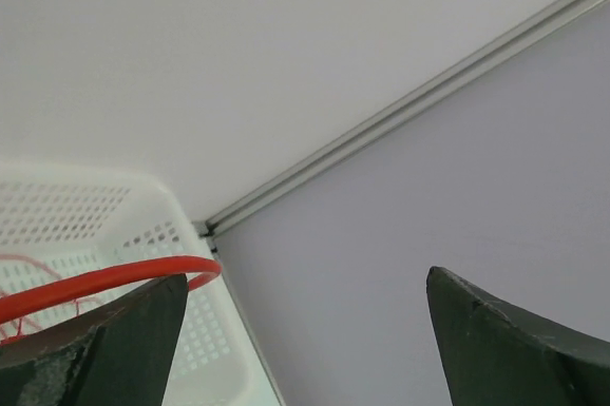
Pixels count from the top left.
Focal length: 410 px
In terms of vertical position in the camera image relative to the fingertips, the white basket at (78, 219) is further up.
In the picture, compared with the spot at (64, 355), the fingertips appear higher.
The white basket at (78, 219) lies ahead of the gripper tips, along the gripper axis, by 18.8 cm.
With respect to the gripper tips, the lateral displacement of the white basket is 23.0 cm to the left.
